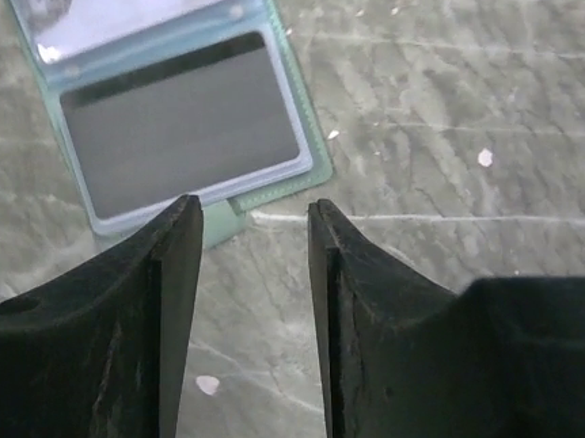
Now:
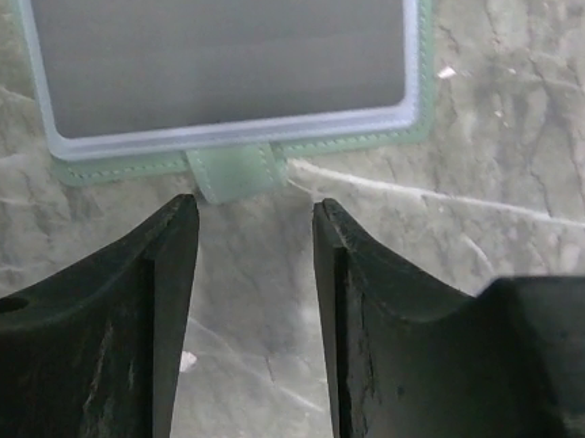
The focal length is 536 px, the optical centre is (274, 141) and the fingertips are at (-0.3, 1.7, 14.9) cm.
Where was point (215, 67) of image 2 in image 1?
[182, 157]
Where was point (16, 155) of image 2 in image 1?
[74, 244]
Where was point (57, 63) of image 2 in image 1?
[92, 176]
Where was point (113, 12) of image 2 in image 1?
[120, 140]
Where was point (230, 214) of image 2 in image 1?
[217, 260]
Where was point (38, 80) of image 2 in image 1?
[82, 188]
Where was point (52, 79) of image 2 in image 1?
[89, 185]
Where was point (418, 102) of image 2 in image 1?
[311, 152]
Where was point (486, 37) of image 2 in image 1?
[351, 106]
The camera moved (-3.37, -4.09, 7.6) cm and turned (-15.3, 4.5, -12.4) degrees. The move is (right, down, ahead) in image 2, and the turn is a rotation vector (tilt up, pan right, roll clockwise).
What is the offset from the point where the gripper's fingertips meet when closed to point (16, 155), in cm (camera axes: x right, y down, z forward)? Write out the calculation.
Same point in image 1: (74, 244)
Lens distortion: small
Without the rotation = (74, 244) rotated by (15.3, -4.5, 12.4) degrees = (23, 50)
Disparity in y = 50 - 155 = -105 px
Pixels from centre = 50 - 141 = -91 px
Depth = (focal length * move down - pixels from centre * move ahead) / disparity = (536 * (-4.09) - (-91) * 7.6) / (-105) = (-2192.24 - (-691.6)) / (-105) = -1500.64 / (-105) = 14.3 cm
Right of the camera = (x - centre x) * depth / focal length = (16 - 274) * 14.3 / 536 = -6.9 cm
Down from the camera = (y - centre y) * depth / focal length = (155 - 141) * 14.3 / 536 = 0.4 cm
From the fingertips = (right, down, depth) - fingertips = (-6.9, 0.4, 14.3) - (-0.3, 1.7, 14.9) = (-6.6, -1.3, -0.6) cm
Would closing now pinch that exact spot? no
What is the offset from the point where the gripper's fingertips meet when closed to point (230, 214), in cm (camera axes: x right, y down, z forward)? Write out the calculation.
Same point in image 1: (217, 260)
Lens distortion: small
Without the rotation = (217, 260) rotated by (15.3, -4.5, 12.4) degrees = (167, 97)
Disparity in y = 97 - 214 = -117 px
Pixels from centre = 97 - 141 = -44 px
Depth = (focal length * move down - pixels from centre * move ahead) / disparity = (536 * (-4.09) - (-44) * 7.6) / (-117) = (-2192.24 - (-334.4)) / (-117) = -1857.84 / (-117) = 15.9 cm
Right of the camera = (x - centre x) * depth / focal length = (230 - 274) * 15.9 / 536 = -1.3 cm
Down from the camera = (y - centre y) * depth / focal length = (214 - 141) * 15.9 / 536 = 2.2 cm
From the fingertips = (right, down, depth) - fingertips = (-1.3, 2.2, 15.9) - (-0.3, 1.7, 14.9) = (-1.0, 0.5, 1.0) cm
Would closing now pinch that exact spot? maybe
